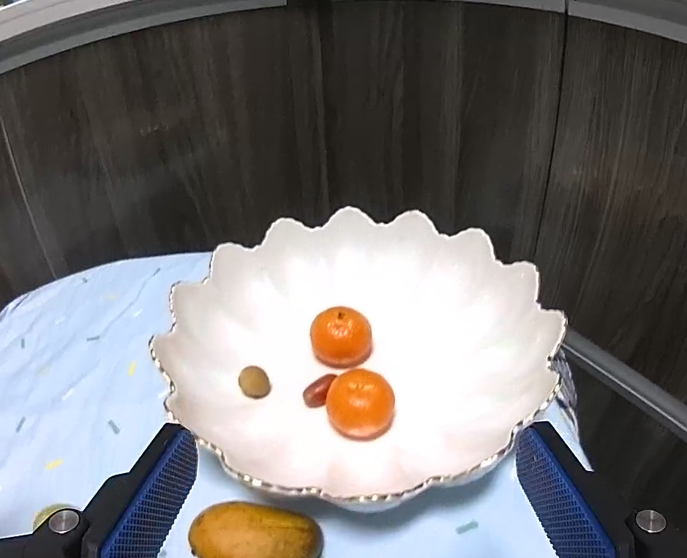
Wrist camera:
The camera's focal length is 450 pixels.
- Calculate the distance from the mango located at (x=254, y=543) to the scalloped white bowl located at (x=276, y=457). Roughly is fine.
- approx. 3 inches
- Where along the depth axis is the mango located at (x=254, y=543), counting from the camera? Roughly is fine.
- approx. 8 inches
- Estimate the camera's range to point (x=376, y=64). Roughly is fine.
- approx. 21 inches
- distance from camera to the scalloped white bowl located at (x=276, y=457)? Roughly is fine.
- approx. 11 inches
